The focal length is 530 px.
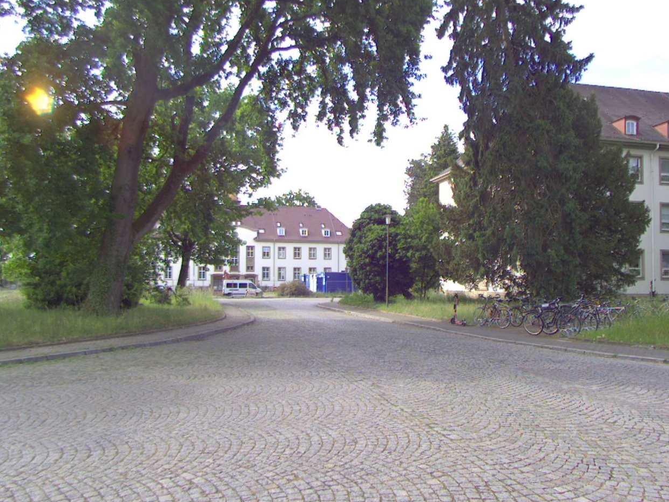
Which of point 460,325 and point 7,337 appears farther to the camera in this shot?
point 460,325

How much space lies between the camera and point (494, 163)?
2804cm

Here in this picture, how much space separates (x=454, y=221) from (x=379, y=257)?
6.63m

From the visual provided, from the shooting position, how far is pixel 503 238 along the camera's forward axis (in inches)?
988

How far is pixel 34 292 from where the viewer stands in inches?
980

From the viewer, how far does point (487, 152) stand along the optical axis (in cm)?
2566

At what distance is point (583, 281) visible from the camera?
2883cm

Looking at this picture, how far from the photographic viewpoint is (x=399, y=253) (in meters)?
34.2

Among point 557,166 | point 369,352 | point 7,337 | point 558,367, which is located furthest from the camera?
point 557,166

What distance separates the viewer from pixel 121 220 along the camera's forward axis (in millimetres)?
19218

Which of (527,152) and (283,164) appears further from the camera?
(283,164)

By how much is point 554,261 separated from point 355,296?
56.8 feet

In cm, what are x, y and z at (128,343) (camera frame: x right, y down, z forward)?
(-527, 230, 1356)

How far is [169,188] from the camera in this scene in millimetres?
21229

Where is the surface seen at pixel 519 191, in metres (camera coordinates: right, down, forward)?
(8.60, -2.67, 24.78)

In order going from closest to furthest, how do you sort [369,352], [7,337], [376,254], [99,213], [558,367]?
[558,367]
[369,352]
[7,337]
[99,213]
[376,254]

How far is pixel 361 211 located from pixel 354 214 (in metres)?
0.59

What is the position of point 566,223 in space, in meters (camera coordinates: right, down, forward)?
(10.87, -1.24, 24.99)

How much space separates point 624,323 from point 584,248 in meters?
18.6

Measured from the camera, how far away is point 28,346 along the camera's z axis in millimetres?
12544

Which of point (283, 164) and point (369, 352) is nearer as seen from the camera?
point (369, 352)

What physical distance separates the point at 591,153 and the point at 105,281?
26017mm

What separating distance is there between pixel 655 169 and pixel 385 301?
25.4 metres
